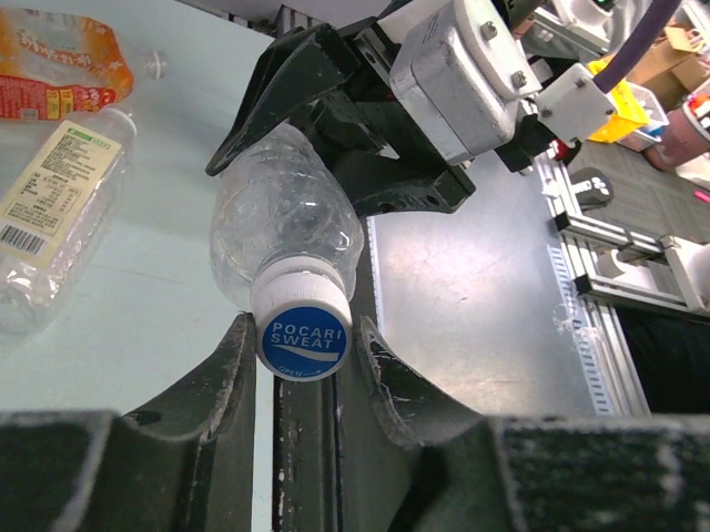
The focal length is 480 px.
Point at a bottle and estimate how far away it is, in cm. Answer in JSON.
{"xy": [285, 235], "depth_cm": 17.6}
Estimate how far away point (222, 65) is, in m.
0.642
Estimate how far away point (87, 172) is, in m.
0.395
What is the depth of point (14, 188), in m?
0.363
